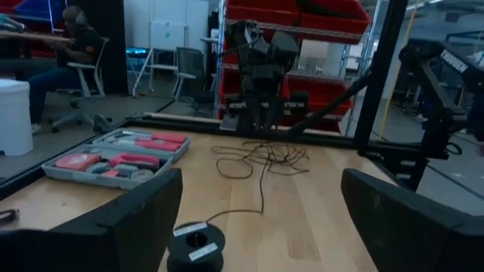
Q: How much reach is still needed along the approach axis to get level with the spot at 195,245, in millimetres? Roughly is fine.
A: 126
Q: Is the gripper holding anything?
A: No, the gripper's fingers are open and nothing is held between them.
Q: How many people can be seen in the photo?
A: One person can be seen, sitting at the left.
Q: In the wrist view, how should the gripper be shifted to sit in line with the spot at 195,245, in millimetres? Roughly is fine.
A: 66 left and 159 down
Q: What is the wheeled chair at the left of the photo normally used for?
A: Sitting on
